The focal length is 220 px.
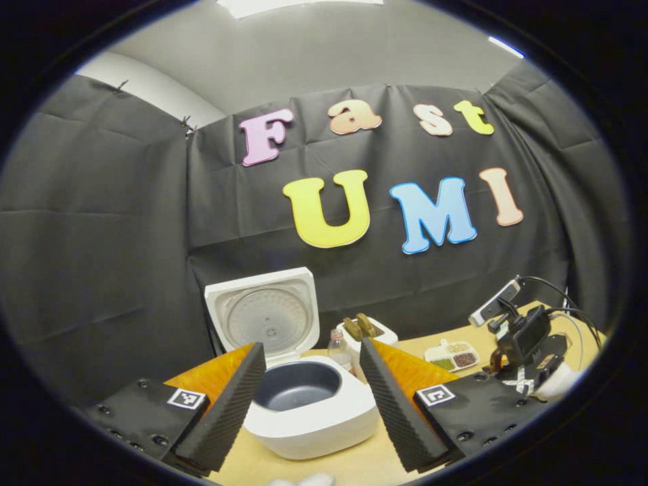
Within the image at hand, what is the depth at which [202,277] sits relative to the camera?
2.861 feet

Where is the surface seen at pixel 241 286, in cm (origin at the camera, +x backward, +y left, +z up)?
(-42.0, 17.3, -10.4)

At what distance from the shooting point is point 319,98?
919 mm

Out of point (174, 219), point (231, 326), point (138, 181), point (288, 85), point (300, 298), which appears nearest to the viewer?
point (231, 326)

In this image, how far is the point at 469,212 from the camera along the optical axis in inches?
31.56

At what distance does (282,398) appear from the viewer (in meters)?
0.428

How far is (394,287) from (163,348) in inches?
38.84

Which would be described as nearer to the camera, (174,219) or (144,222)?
(144,222)

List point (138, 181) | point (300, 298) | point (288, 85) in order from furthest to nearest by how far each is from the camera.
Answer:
point (288, 85) > point (138, 181) > point (300, 298)

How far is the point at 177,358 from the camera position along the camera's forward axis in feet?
1.990

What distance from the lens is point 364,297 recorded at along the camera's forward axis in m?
0.845

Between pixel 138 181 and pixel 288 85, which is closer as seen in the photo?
pixel 138 181

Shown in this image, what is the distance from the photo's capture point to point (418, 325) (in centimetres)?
81.2

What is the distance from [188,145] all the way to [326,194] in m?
0.901

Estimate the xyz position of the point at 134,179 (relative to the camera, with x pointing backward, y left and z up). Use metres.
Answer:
(-0.614, 0.801, 0.323)

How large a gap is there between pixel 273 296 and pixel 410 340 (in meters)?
0.604

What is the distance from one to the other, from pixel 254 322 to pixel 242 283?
0.115 m

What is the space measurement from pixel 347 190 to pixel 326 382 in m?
0.776

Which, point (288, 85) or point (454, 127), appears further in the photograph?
point (288, 85)

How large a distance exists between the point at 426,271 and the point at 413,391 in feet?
2.770

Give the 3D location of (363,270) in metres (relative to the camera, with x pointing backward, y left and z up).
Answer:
(-0.851, -0.160, -0.124)

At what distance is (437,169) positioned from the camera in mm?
835

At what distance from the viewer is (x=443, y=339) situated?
0.638 meters
